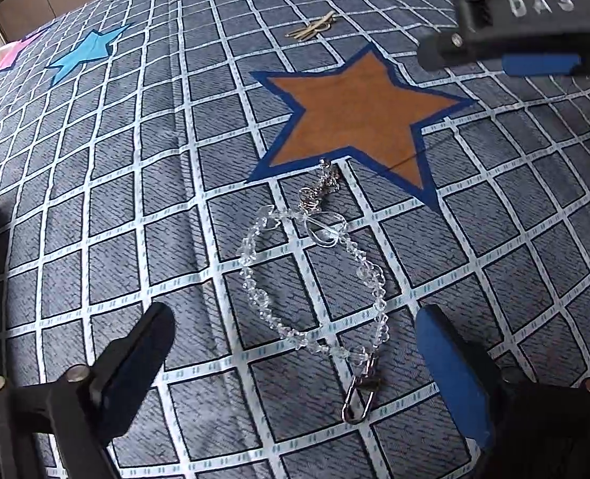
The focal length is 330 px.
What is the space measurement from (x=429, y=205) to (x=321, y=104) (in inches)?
3.75

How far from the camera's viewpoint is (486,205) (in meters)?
0.155

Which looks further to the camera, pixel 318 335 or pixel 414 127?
pixel 414 127

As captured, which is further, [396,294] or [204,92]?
[204,92]

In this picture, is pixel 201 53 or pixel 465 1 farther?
pixel 201 53

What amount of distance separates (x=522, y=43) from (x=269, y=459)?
0.172 m

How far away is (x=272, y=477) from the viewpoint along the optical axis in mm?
109

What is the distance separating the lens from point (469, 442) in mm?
105

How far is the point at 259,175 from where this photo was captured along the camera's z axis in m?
0.172

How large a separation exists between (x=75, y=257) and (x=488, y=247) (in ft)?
0.739

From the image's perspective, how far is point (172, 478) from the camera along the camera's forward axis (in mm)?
108

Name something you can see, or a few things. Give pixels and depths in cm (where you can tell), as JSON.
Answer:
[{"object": "clear crystal bead chain", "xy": [312, 278]}, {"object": "orange star", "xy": [356, 119], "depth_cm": 18.8}]

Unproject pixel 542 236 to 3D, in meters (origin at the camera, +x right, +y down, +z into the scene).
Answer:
(0.138, 0.001, 0.144)

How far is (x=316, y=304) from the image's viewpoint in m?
0.140

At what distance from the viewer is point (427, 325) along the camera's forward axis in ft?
0.332

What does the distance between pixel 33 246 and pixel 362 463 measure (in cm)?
22.4

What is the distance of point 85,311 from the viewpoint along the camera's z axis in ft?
0.473

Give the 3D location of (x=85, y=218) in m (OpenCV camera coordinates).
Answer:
(-0.129, -0.011, 0.171)
